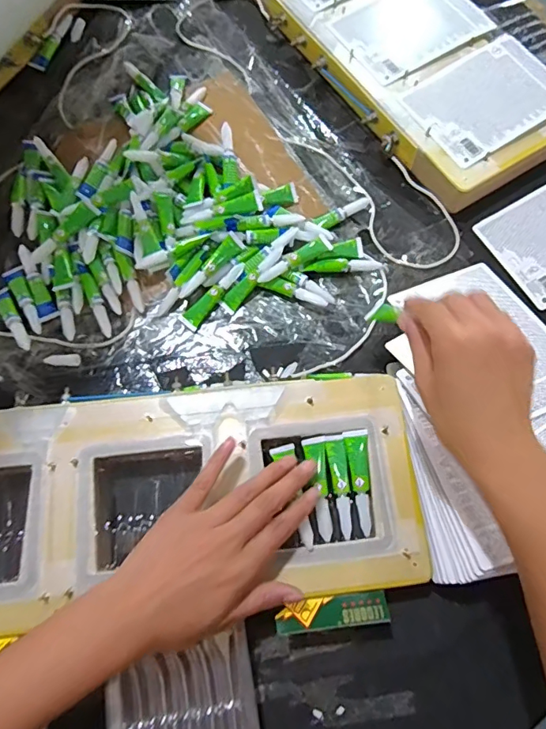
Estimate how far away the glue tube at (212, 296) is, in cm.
48.3
